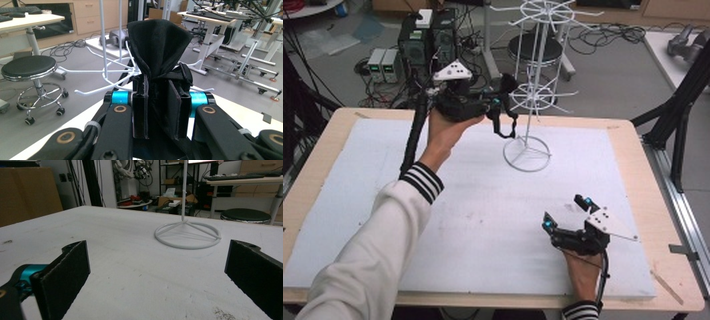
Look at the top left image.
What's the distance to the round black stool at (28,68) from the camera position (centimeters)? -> 94.9 cm
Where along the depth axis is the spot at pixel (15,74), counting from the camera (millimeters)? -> 888 mm
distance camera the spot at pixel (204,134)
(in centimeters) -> 6.3 cm
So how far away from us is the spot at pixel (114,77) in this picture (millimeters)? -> 1699 mm
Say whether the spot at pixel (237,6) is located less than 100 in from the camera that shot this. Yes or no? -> yes
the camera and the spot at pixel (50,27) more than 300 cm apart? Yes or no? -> no
